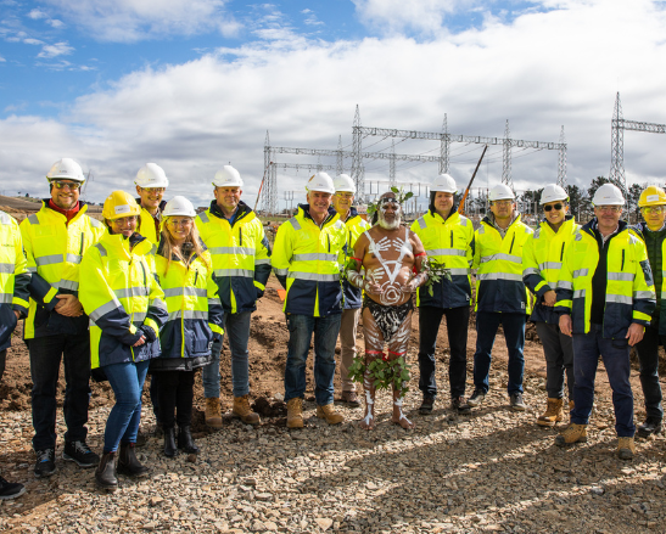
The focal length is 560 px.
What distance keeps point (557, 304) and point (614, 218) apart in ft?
3.53

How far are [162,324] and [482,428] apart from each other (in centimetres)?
361

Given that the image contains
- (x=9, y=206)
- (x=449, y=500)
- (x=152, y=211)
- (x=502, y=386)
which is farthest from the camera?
(x=9, y=206)

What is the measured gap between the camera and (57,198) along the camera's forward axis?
5164 mm

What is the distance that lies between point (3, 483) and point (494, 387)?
222 inches

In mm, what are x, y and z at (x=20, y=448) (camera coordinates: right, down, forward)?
(-3104, 1805, 6038)

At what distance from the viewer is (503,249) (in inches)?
258

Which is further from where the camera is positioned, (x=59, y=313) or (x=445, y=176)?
(x=445, y=176)

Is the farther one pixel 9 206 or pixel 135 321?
pixel 9 206

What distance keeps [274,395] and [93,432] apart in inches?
83.7

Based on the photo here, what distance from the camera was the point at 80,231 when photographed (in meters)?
5.28

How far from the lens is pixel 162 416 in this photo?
18.4 feet

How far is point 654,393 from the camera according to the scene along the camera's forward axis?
5.94 metres

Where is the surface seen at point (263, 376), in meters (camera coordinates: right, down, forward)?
(-1.01, 1.63, 8.58)

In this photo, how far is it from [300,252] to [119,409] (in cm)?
238

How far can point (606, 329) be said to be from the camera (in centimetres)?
529

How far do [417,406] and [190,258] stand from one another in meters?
3.39

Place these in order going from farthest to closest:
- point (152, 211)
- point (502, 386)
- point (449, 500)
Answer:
point (502, 386) > point (152, 211) > point (449, 500)

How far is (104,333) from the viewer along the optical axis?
482 centimetres

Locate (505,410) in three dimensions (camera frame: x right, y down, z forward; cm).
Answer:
(213, 176, 675)

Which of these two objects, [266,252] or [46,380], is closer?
[46,380]

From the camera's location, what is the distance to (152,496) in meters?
4.84

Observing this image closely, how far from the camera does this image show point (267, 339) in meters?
10.7
